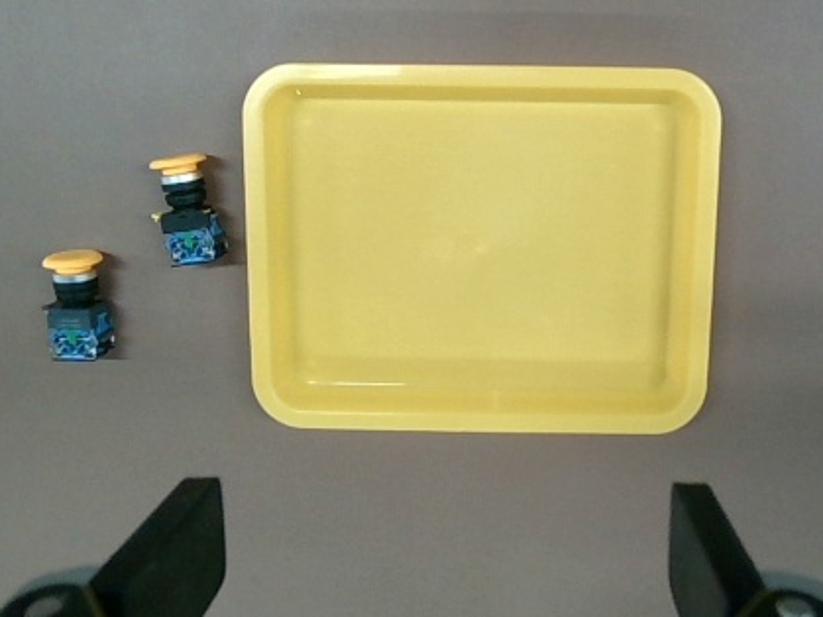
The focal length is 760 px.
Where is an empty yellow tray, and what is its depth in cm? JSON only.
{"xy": [482, 242], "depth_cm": 57.0}
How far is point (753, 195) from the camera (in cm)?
56.3
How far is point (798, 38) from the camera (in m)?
0.547
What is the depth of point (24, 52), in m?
0.554
